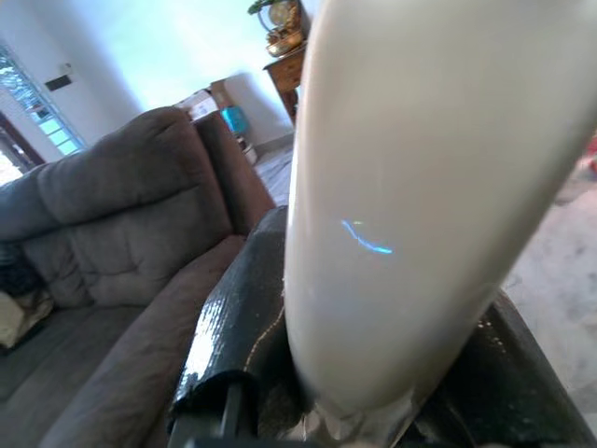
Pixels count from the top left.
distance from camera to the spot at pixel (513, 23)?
roughly 5.2 centimeters

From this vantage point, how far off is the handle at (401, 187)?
roughly 6.1 centimeters

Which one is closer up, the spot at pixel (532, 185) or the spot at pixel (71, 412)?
the spot at pixel (532, 185)

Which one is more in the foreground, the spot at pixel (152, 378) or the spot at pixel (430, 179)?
the spot at pixel (430, 179)

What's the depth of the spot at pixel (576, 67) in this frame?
roughly 5.5 centimeters

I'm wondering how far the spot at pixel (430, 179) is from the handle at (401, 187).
roughly 0.5 centimeters

